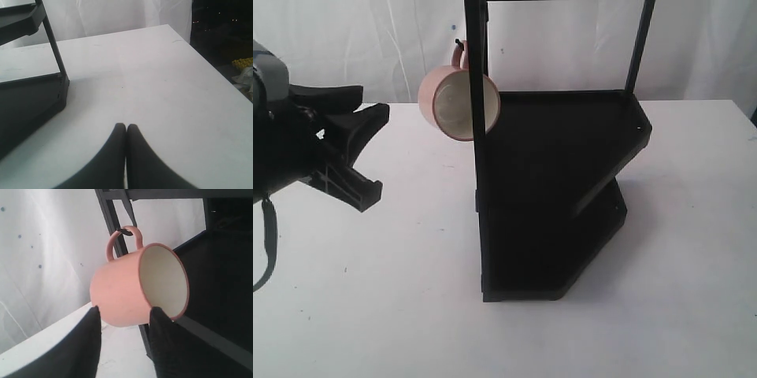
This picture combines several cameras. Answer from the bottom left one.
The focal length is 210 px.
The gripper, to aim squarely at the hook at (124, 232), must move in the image up.
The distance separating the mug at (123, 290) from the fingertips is 10 cm.
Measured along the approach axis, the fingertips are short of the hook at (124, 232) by 15 cm.
